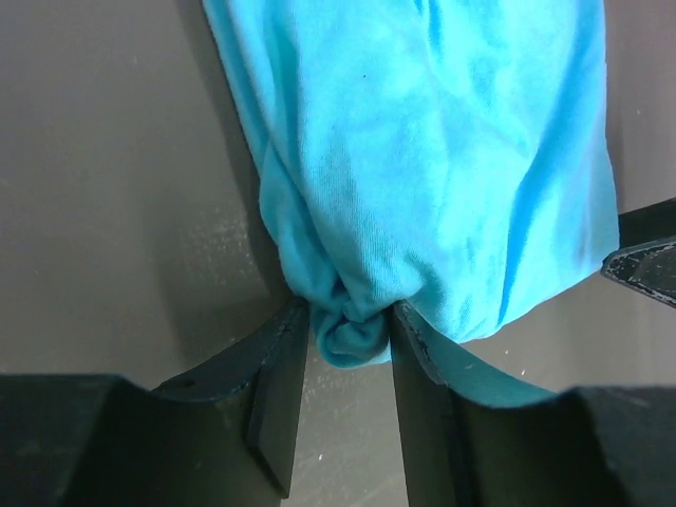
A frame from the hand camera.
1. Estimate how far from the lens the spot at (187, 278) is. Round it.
13 cm
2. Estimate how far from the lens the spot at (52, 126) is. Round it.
11 cm
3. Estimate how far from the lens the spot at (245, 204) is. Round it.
14 cm
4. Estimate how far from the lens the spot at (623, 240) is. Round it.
25 cm
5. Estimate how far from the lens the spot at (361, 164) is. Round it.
13 cm
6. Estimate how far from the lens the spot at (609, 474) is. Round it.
3 cm
